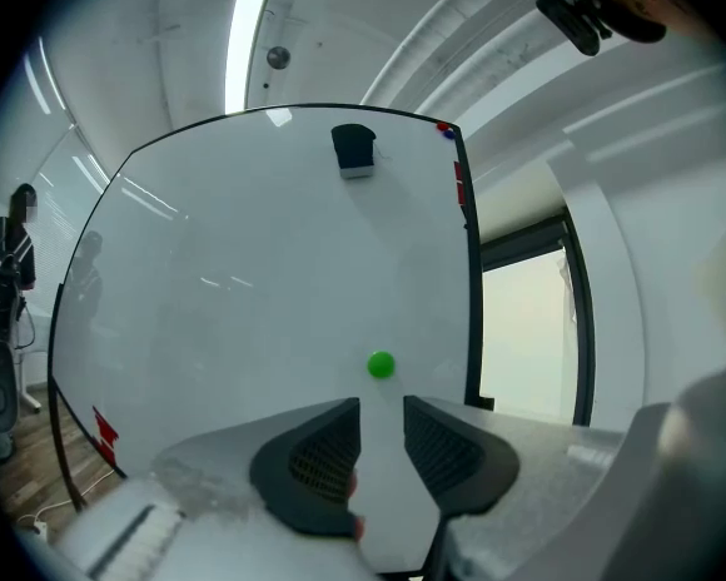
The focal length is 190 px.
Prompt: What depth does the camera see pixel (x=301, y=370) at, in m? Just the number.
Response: 0.19

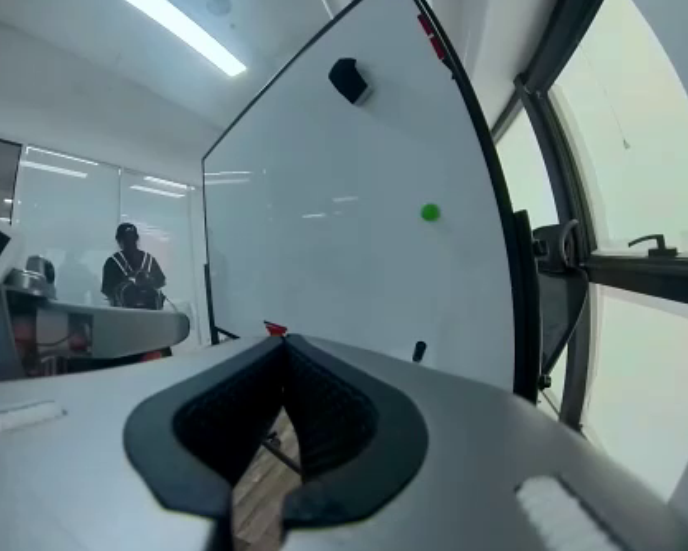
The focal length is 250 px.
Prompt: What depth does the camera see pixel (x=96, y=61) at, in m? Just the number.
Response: 1.09

